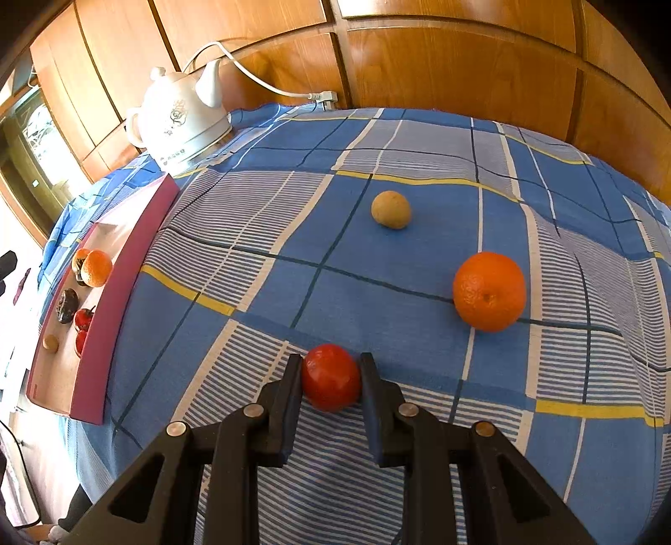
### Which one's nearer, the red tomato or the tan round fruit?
It's the red tomato.

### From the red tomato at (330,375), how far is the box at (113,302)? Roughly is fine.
Somewhere around 19 cm.

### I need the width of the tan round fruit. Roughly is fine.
Around 3 cm, I'd say.

